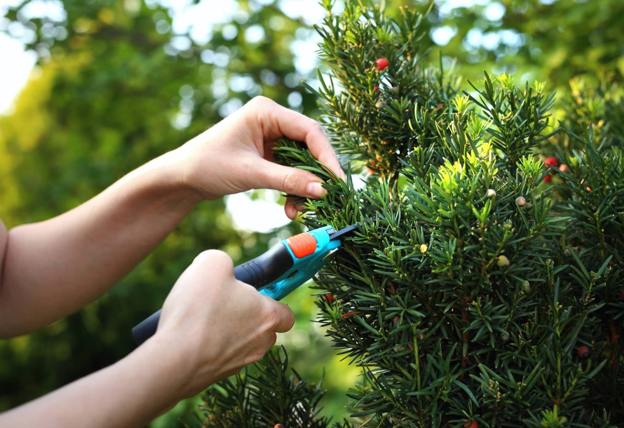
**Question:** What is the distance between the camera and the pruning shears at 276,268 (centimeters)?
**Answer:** 55.7 cm

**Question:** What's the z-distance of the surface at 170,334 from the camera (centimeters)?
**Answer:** 48.9 cm

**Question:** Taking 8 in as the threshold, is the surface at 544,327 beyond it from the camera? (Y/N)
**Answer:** Y

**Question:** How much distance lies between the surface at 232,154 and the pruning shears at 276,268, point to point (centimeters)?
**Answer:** 14.3 cm

